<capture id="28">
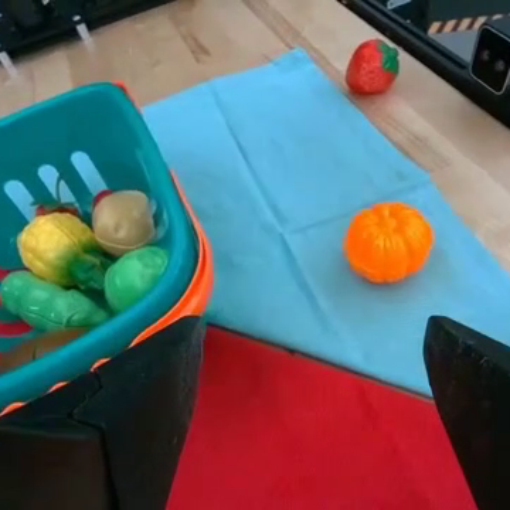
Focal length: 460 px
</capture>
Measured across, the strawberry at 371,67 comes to 4.4 centimeters.
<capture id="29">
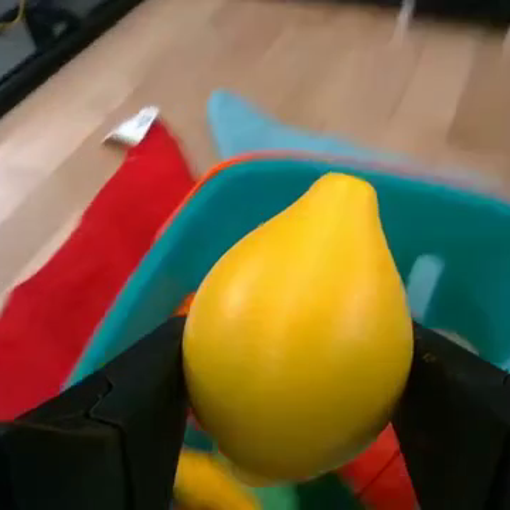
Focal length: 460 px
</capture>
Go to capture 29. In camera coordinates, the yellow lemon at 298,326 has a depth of 7.1 centimeters.
